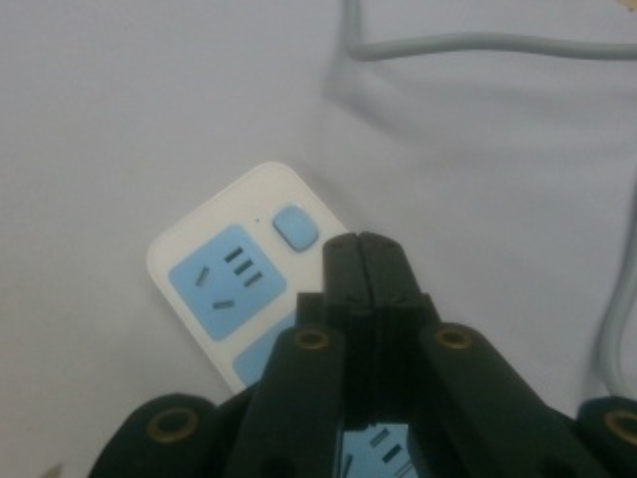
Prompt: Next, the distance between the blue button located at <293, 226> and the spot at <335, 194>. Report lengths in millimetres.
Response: 45 millimetres.

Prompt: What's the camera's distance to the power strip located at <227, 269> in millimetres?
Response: 165 millimetres.

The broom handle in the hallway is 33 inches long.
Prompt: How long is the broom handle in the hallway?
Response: 33 inches

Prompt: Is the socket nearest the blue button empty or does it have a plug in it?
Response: Empty

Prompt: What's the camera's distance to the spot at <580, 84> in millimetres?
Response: 226 millimetres.

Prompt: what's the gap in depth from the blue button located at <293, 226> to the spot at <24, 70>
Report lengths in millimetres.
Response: 58 millimetres.

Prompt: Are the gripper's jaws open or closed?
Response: Closed

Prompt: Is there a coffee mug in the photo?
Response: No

